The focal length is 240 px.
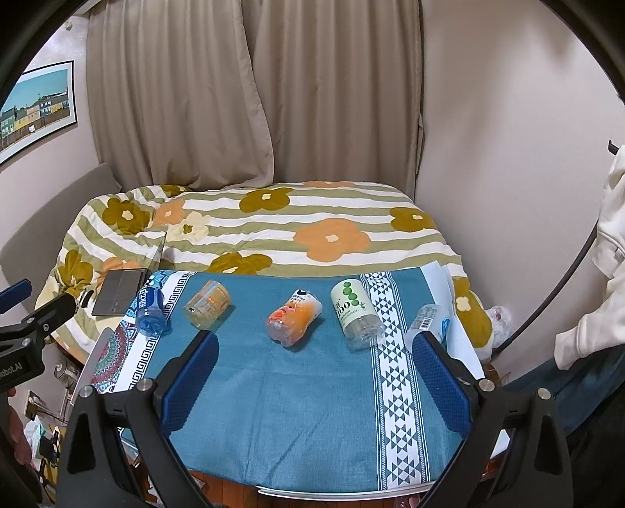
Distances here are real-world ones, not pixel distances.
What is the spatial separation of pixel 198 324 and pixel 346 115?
4.442 ft

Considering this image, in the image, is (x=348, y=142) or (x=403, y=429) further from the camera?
(x=348, y=142)

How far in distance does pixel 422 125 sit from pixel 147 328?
1525mm

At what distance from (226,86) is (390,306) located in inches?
53.19

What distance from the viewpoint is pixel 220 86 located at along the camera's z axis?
978mm

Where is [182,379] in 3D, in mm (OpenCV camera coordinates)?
(-48, 42, 72)

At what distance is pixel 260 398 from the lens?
0.309 meters

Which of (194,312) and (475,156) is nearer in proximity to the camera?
(194,312)

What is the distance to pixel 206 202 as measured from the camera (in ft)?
3.851

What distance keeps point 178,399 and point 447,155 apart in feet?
4.286

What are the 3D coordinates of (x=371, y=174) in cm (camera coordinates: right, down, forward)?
(37.9, -59.4, 144.3)

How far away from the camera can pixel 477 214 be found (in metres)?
0.819

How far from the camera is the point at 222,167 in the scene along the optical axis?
4.382ft

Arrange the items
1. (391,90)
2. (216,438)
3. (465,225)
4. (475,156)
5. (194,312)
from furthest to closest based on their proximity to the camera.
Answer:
(391,90) > (465,225) > (475,156) > (194,312) > (216,438)

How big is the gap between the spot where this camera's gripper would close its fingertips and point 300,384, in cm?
24.3

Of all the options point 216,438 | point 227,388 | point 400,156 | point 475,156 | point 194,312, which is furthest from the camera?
point 400,156

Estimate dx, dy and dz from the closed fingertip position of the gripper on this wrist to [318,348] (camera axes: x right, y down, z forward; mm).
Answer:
(9, 96, 245)

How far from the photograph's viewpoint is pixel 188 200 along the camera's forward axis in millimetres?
1193

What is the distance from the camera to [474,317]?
52.4 cm

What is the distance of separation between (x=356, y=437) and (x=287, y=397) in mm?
116

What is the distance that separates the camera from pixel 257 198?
1.165 metres

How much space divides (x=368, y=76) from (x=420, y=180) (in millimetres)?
710

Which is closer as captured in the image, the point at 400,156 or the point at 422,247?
the point at 422,247

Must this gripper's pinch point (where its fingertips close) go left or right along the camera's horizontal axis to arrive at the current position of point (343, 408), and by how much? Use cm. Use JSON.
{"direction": "right", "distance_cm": 4.2}

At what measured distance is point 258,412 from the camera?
0.955 feet

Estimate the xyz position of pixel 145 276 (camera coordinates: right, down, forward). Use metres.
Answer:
(-0.695, 0.043, 0.821)

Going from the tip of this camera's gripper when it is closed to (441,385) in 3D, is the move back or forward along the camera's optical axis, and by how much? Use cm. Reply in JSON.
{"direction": "back", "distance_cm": 5.0}
